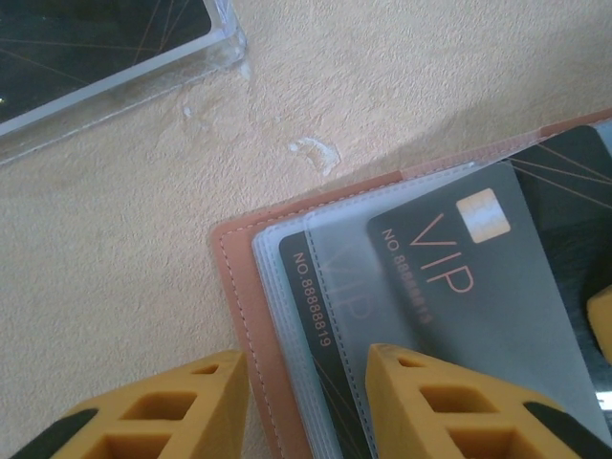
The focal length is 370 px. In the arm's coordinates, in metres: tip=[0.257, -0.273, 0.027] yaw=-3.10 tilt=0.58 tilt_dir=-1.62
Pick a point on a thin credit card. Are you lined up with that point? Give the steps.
Thin credit card: at (296, 255)
Where the gripper would land: (304, 360)
Gap right in the picture ≈ -0.002 m
Gap up in the picture ≈ 0.027 m
Picture right, in the arm's axes = (cos(yaw), sin(yaw)) = (cos(-3.10), sin(-3.10)) = (-0.999, -0.042)
Picture up, in the arm's axes = (-sin(yaw), cos(yaw)) = (0.042, -0.999)
Move = gap right × picture right + gap up × picture up = -0.002 × (-0.999, -0.042) + 0.027 × (0.042, -0.999) = (0.003, -0.027) m
Goal = tip + move = (0.257, -0.273) + (0.003, -0.027) = (0.260, -0.300) m
Length of the move = √(0.003² + (-0.027)²) = 0.027 m
Lined up (within 0.02 m)? 0.027 ≥ 0.02, so no
